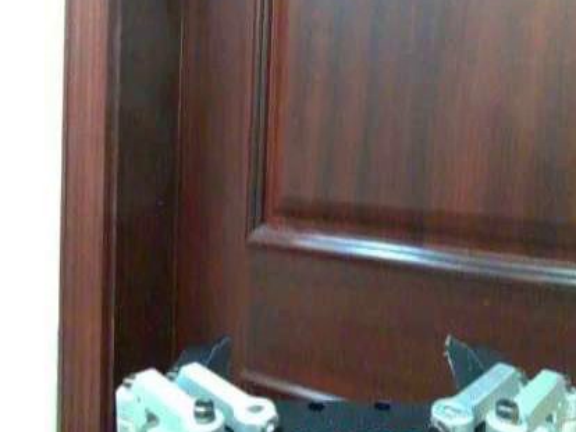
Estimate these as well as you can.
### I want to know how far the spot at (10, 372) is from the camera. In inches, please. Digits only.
24.8

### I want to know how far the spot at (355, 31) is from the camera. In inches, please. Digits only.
19.5

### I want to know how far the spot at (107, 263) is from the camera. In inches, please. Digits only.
21.6

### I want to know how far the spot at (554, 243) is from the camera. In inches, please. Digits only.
15.8

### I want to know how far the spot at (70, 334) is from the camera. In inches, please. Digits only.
22.1

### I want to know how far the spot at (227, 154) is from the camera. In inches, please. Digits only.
23.0

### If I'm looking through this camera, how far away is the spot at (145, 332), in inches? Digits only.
23.3

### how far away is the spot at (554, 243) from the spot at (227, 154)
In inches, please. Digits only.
14.8

